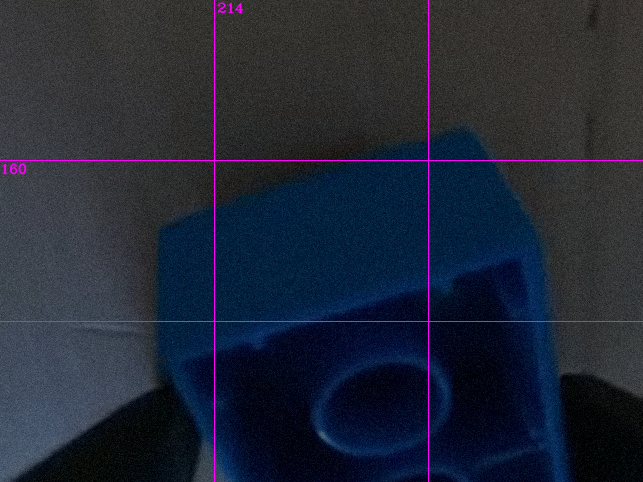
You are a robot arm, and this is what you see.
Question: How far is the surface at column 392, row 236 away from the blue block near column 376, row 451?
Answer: 2.1 centimeters

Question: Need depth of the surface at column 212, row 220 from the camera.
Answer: 8.8 centimeters

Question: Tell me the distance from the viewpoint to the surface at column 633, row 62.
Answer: 9.1 centimeters

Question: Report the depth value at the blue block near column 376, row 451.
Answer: 8.4 centimeters

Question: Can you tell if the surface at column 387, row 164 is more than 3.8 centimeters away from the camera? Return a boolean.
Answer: true

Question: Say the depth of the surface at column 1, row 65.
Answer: 8.1 centimeters

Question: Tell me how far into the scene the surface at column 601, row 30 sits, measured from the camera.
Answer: 8.8 centimeters

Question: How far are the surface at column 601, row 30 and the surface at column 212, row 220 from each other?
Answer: 4.3 centimeters

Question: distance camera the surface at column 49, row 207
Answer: 9.0 centimeters

